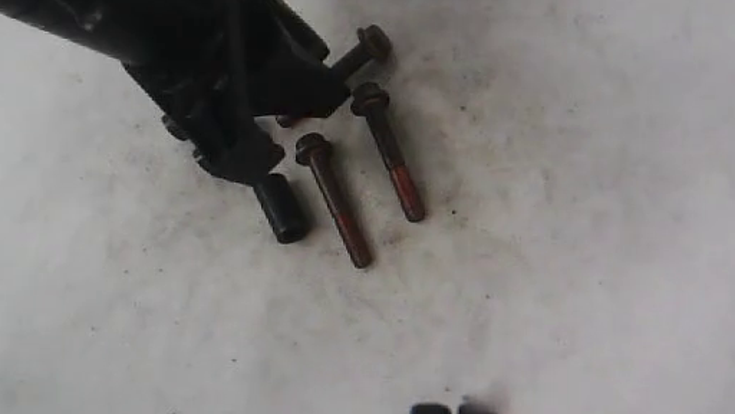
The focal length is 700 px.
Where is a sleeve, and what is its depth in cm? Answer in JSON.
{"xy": [282, 207], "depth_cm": 35.8}
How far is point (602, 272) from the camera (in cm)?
30.6
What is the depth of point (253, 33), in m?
0.282
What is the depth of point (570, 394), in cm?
30.2
